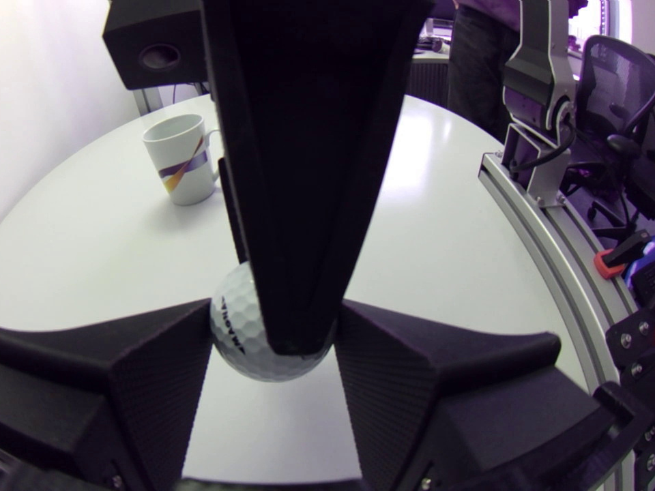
### Judging from the image, how far is the surface at <187, 454> from the surface at <393, 434> (inches)? Answer in a sentence.
As the crow flies, the surface at <187, 454> to the surface at <393, 434> is 6.8 inches.

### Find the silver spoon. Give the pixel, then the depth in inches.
This image doesn't seem to have a silver spoon in it.

### between the surface at <60, 71> and the surface at <125, 14> which is further from camera
Answer in a sentence.
Between the surface at <60, 71> and the surface at <125, 14>, the one lying at greater depth is the surface at <60, 71>.

### Is the surface at <354, 433> nearer to the camera than the cup, or the other way round? Answer in a sentence.
Of the cup and the surface at <354, 433>, the camera is closer to the surface at <354, 433>.

